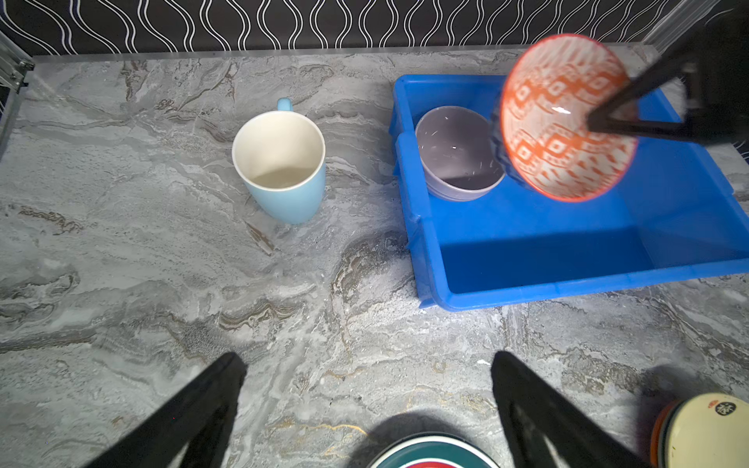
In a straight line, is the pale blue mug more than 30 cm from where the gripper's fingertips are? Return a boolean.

false

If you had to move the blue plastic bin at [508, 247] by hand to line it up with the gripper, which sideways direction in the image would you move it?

left

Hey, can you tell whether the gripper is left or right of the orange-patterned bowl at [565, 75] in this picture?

left

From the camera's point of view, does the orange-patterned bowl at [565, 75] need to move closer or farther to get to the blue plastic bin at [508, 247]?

farther

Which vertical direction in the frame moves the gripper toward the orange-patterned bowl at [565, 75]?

up

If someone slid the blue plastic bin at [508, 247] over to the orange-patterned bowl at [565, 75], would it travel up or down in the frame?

up

